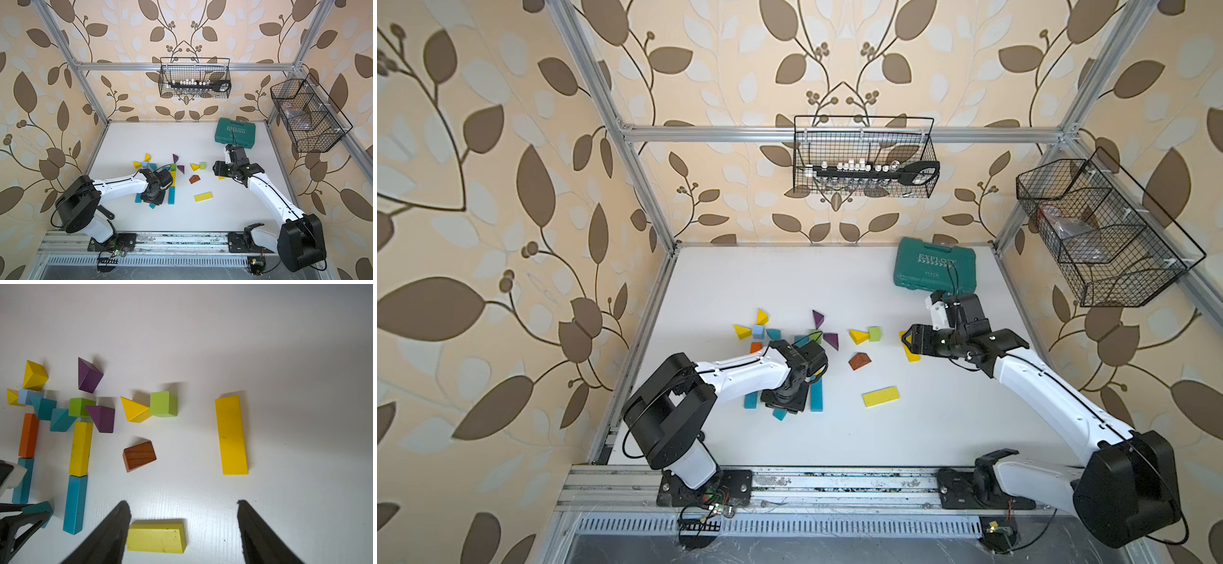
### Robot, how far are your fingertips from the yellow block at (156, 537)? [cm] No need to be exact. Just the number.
16

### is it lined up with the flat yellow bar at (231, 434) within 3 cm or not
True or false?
False.

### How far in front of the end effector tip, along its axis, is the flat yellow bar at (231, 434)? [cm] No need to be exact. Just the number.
10

